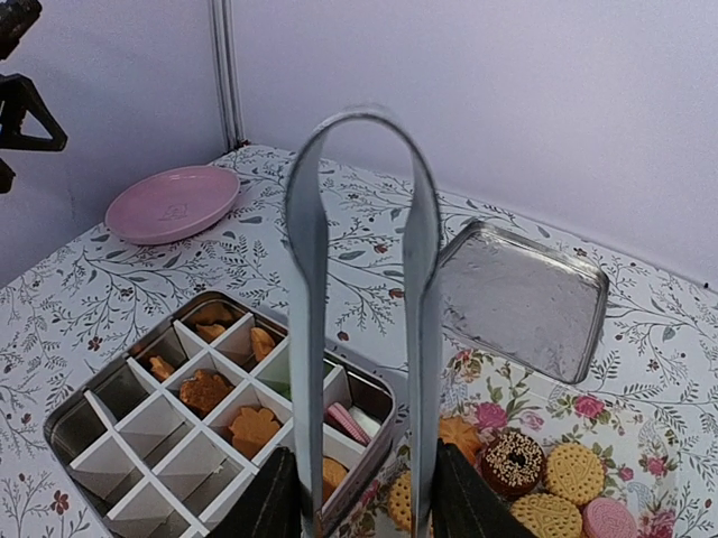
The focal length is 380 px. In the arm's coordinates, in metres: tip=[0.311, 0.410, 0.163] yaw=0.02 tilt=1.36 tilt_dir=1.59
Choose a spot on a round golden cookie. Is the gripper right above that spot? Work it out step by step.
Round golden cookie: pixel (574, 470)
Going straight down, the gripper lands: below the picture
Offset right in the picture ≈ 0.144 m
Offset up in the picture ≈ 0.035 m
Picture right, in the arm's axes = (cos(yaw), sin(yaw)) = (cos(0.02), sin(0.02)) = (1.000, 0.020)
Picture up, in the arm's axes = (-sin(yaw), cos(yaw)) = (-0.020, 1.000)
Move = offset right · picture right + offset up · picture up = 0.144 · (1.000, 0.020) + 0.035 · (-0.020, 1.000) = (0.143, 0.038) m
New position = tip + move = (0.311, 0.410) + (0.143, 0.038) = (0.454, 0.448) m
Distance to move = √(0.143² + 0.038²) = 0.148 m
Lined up (within 0.02 m)? 0.148 ≥ 0.02, so no
